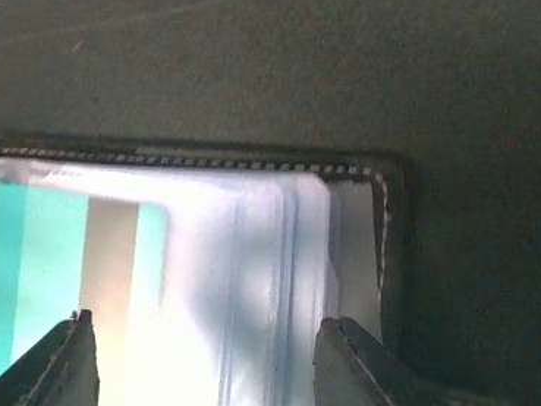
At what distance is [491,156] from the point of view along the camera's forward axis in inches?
4.41

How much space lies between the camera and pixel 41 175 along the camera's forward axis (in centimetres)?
12.8

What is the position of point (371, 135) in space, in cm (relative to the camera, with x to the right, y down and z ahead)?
(2.0, -1.4, 11.8)

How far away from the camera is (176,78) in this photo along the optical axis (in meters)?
0.130

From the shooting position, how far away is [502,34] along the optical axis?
0.111m

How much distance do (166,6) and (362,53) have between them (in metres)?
0.047

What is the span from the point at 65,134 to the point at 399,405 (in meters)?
0.105

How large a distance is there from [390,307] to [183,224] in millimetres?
44

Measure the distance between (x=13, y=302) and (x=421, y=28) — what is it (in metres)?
0.109

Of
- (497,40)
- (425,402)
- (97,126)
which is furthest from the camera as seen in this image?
(97,126)

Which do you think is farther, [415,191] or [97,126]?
[97,126]

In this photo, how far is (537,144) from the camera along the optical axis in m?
0.110

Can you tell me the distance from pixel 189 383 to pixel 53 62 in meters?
0.085

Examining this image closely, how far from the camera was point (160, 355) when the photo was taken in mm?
121

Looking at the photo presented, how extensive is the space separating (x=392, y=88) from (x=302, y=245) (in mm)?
36

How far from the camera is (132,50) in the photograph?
0.133 meters

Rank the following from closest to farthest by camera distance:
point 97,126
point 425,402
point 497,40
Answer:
point 425,402 → point 497,40 → point 97,126

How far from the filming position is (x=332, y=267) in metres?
0.115

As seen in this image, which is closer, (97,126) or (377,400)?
(377,400)

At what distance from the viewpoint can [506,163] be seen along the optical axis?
11.1cm

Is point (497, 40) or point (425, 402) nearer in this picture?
point (425, 402)

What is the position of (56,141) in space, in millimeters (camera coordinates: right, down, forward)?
(-54, -15, 139)

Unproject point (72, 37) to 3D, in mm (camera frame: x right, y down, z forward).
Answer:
(-50, -42, 137)
